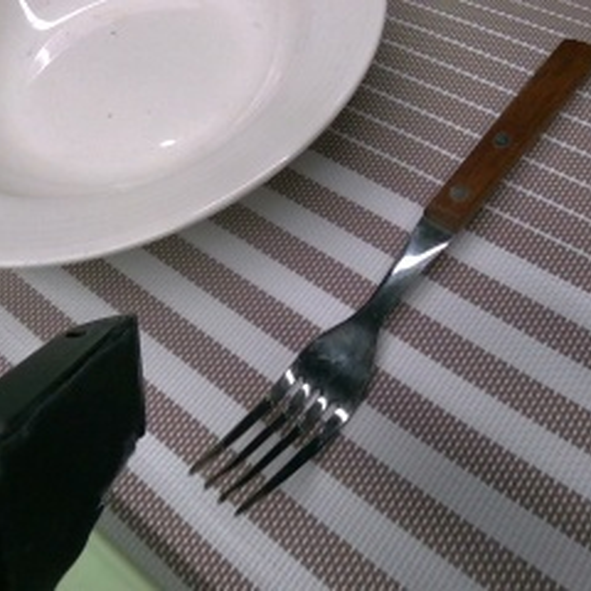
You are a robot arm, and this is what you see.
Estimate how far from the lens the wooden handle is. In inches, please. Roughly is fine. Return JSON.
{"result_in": 8}
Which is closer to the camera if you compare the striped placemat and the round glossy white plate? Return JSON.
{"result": "striped placemat"}
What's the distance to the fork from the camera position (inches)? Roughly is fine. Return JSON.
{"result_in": 6}
